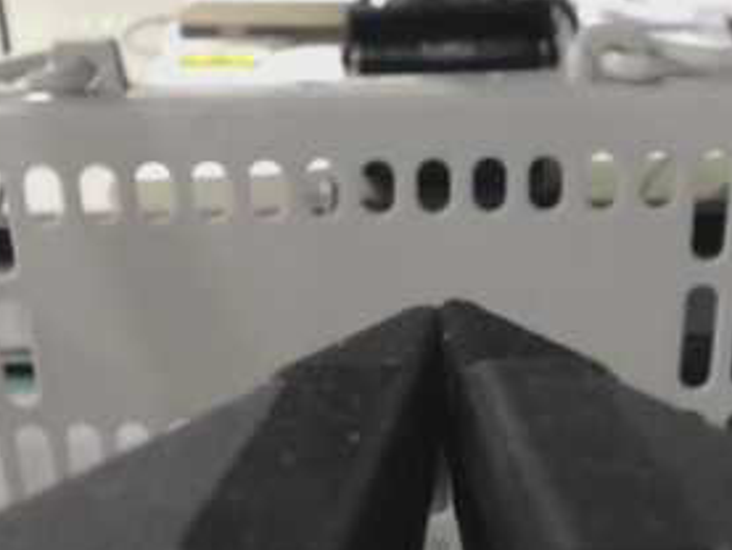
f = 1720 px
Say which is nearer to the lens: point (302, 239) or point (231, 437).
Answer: point (231, 437)
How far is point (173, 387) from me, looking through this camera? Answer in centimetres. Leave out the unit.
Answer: 46.9
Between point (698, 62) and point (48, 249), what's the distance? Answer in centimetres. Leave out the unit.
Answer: 17.5
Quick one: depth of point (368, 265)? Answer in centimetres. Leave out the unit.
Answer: 45.3
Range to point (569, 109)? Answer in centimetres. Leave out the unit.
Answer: 43.5
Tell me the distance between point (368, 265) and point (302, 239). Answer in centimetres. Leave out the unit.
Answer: 1.9
